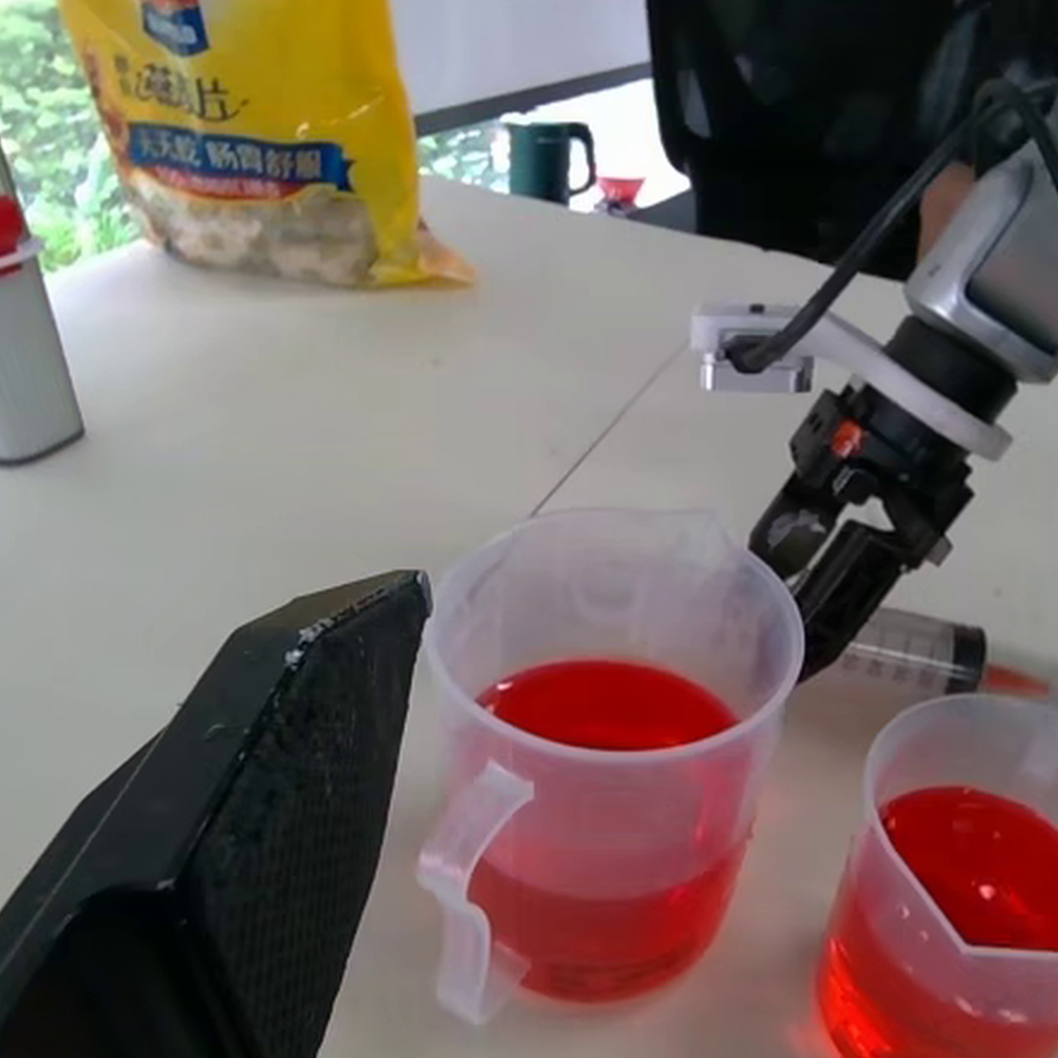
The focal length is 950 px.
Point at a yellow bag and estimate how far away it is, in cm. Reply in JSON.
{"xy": [242, 75], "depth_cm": 50.6}
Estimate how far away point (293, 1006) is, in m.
0.067
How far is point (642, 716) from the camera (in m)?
0.279
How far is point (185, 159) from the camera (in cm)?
53.9
